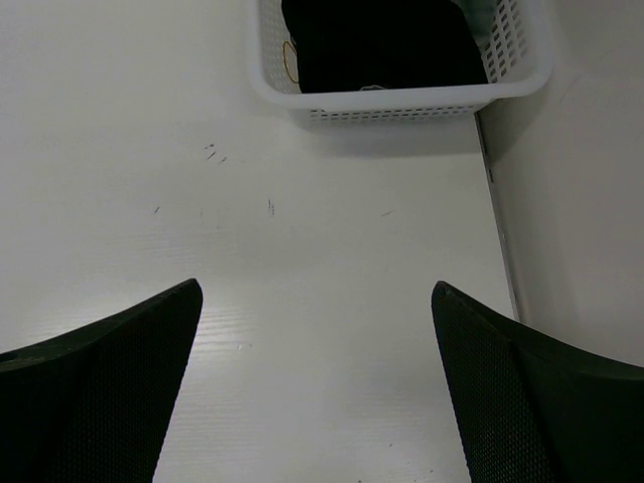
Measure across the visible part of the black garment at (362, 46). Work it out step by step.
Real span ≈ 18.6 cm
Edges: (296, 46), (476, 46)
Span in pixels = 476 − 296 = 180 px
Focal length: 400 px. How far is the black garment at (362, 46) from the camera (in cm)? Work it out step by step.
Depth = focal length × real span ÷ span in pixels = 400 × 18.6 ÷ 180 = 41.3 cm
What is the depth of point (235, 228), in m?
0.401
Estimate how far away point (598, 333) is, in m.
0.311
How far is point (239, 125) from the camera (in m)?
0.432
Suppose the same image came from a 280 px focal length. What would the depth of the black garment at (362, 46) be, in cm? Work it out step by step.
Depth = focal length × real span ÷ span in pixels = 280 × 18.6 ÷ 180 = 28.9 cm
